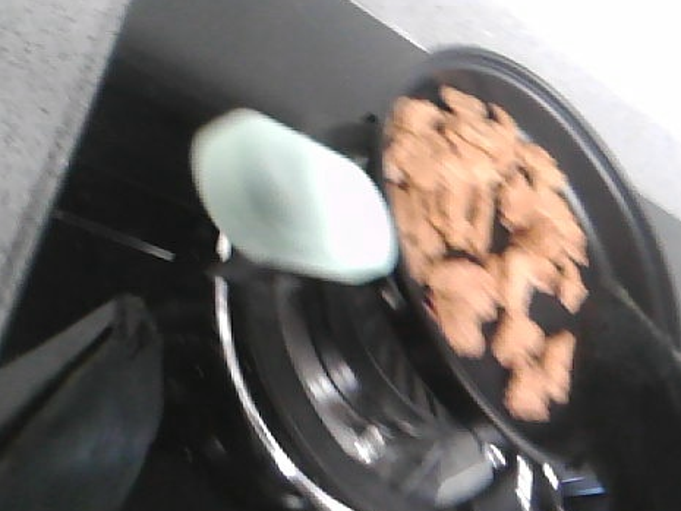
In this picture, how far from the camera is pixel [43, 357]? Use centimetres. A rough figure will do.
About 8cm
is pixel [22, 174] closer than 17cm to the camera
Nope
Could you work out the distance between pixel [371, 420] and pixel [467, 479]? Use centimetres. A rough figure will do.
About 5cm
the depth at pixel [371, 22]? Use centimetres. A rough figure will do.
About 39cm
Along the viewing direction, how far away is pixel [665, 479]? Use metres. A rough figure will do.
About 0.08m
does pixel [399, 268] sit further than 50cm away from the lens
Nope
